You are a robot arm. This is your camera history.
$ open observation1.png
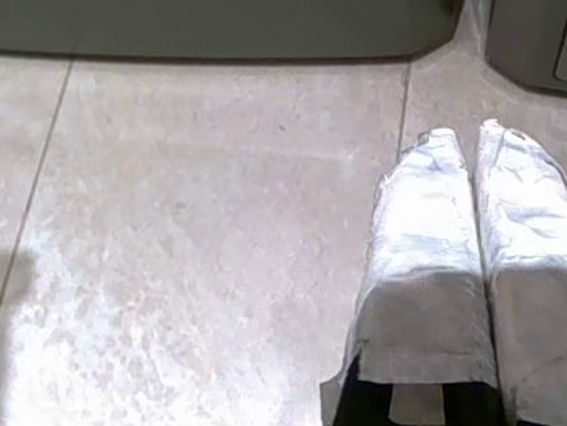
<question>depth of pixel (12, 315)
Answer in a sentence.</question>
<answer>Relative to the camera, pixel (12, 315) sits at a depth of 78.4 centimetres.</answer>
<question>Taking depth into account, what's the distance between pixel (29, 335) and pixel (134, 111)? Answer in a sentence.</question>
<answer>Pixel (29, 335) and pixel (134, 111) sit about 22.5 centimetres from each other.</answer>
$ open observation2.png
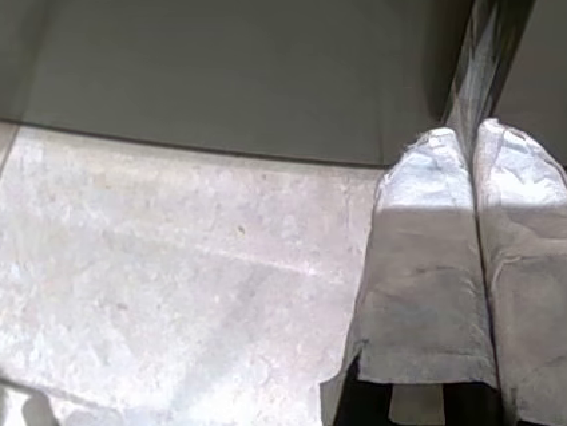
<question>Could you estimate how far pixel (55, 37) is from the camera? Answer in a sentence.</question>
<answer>The depth of pixel (55, 37) is 62.8 centimetres.</answer>
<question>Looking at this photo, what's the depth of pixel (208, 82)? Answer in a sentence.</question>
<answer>Pixel (208, 82) appears at a camera distance of 65.3 centimetres.</answer>
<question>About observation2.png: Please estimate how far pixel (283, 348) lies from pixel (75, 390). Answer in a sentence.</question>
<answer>distance from pixel (283, 348) to pixel (75, 390) is roughly 16.7 centimetres</answer>
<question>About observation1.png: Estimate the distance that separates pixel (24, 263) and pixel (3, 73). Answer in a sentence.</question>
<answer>The direct distance between pixel (24, 263) and pixel (3, 73) works out to 20.1 centimetres.</answer>
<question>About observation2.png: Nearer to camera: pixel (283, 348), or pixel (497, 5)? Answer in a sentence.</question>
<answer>In the comparison between pixel (283, 348) and pixel (497, 5), the closer to the camera is pixel (497, 5).</answer>
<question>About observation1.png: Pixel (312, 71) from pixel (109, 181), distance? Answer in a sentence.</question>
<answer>Going straight from pixel (312, 71) to pixel (109, 181) covers 21.5 centimetres.</answer>
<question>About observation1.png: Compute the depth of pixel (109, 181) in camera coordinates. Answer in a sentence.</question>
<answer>The picture puts pixel (109, 181) at a depth of 82.0 centimetres.</answer>
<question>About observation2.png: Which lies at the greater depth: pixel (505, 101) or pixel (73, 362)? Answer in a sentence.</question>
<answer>For pixel (505, 101) versus pixel (73, 362), the deeper object is pixel (73, 362).</answer>
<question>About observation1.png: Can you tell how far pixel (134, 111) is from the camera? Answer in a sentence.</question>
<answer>The distance from the camera to pixel (134, 111) is 84.5 centimetres.</answer>
